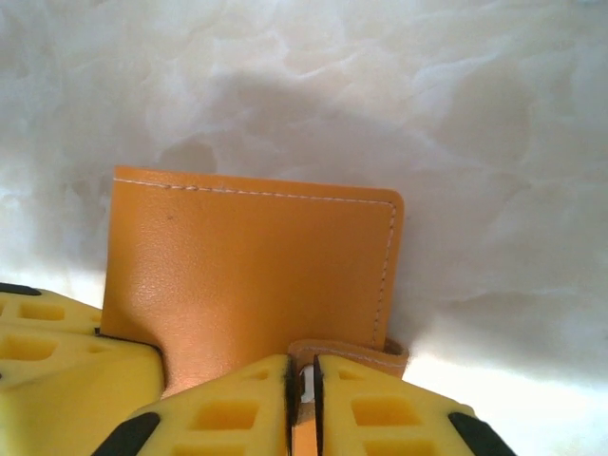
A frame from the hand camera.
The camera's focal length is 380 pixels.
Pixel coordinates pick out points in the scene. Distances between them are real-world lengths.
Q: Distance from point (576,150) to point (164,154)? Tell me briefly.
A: My estimate is 5.1 inches.
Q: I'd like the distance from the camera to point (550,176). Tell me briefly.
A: Looks like 3.7 inches.
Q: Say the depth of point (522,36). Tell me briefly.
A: Close to 3.7 inches.
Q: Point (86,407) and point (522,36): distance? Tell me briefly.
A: approx 5.3 inches
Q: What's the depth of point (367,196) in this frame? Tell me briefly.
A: Looks like 3.7 inches.
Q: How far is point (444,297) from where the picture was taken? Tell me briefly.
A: Around 4.3 inches.
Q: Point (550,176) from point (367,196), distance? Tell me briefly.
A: They're about 1.9 inches apart.
